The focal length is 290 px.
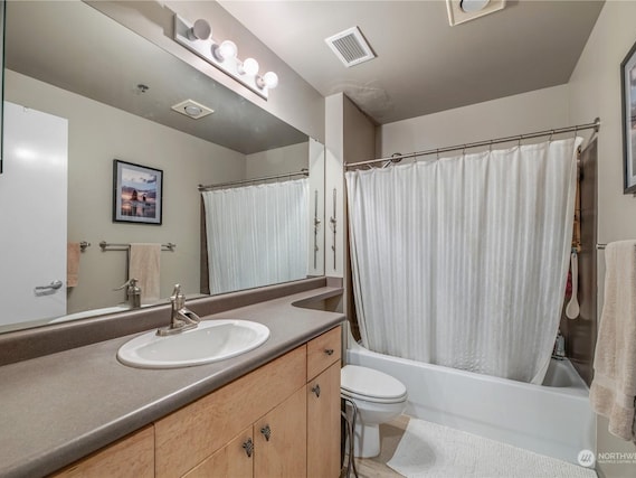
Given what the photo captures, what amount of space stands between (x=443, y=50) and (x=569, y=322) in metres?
2.09

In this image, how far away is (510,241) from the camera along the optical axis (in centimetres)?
183

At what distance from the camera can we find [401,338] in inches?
84.8

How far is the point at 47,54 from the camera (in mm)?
915

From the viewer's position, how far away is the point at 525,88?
2348 millimetres

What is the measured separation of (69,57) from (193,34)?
21.4 inches

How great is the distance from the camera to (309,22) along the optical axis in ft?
5.31

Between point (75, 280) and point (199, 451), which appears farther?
point (75, 280)

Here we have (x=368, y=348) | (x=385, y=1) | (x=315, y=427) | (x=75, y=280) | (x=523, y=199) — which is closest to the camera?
(x=75, y=280)

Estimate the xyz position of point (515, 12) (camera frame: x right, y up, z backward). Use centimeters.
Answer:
(105, 120, -159)

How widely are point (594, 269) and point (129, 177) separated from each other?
243 cm

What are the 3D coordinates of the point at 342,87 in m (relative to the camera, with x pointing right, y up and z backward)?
(0.18, 1.19, -2.27)

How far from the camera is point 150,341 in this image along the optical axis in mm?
960

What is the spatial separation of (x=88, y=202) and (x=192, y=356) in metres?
0.70

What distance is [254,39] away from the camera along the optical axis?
1.71 m

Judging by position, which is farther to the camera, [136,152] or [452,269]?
[452,269]

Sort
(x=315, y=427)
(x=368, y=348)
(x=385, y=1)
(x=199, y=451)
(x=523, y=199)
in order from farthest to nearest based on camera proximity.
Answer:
1. (x=368, y=348)
2. (x=523, y=199)
3. (x=385, y=1)
4. (x=315, y=427)
5. (x=199, y=451)

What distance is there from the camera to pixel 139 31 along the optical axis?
1136 millimetres

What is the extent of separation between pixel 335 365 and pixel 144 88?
1513mm

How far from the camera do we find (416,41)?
180 centimetres

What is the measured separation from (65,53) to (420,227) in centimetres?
205

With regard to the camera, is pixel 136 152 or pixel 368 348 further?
pixel 368 348

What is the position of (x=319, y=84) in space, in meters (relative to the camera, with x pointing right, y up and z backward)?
(0.00, 1.19, -2.22)
